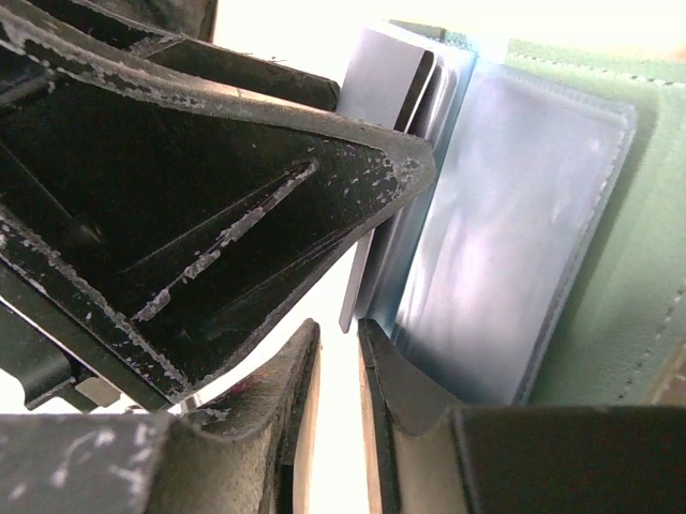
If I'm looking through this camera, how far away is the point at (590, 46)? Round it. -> about 0.09 meters
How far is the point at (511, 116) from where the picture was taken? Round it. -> about 0.10 meters
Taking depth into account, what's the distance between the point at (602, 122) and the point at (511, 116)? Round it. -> about 0.02 meters
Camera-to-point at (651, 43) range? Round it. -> about 0.08 meters
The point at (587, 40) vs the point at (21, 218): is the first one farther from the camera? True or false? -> true
